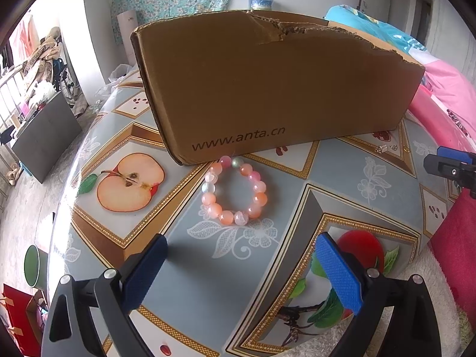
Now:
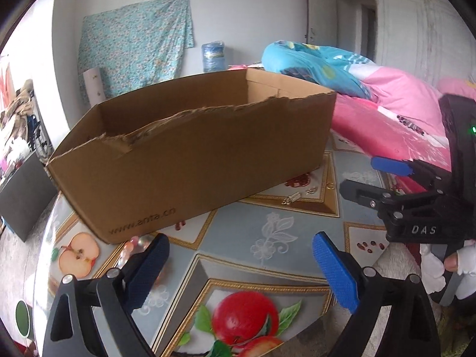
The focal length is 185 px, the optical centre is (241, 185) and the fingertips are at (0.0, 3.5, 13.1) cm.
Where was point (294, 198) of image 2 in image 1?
[383, 150]
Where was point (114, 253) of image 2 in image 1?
[190, 177]
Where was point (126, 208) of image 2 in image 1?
[235, 111]
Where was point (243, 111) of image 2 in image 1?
[377, 52]
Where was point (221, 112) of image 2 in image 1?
[365, 44]
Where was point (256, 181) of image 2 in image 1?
[359, 121]
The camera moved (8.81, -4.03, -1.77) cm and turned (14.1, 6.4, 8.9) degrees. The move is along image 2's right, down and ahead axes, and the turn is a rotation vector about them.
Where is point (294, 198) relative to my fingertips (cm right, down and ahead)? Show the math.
In image 1: (383, 150)
Lens distortion: too large to triangulate
Depth ≈ 23.2 cm
Right of the camera ≈ 6.9 cm
Down from the camera ≈ 1.7 cm
Offset = (right, down, depth) − fingertips = (6.9, 1.7, 23.2) − (0.0, 3.5, 13.1) = (6.9, -1.8, 10.1) cm
Between the fingers? no
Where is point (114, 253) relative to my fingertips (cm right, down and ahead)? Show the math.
In image 1: (190, 177)
Lens distortion: too large to triangulate
Depth ≈ 16.7 cm
Right of the camera ≈ -14.8 cm
Down from the camera ≈ 8.0 cm
Offset = (right, down, depth) − fingertips = (-14.8, 8.0, 16.7) − (0.0, 3.5, 13.1) = (-14.8, 4.5, 3.6) cm
Between the fingers? no
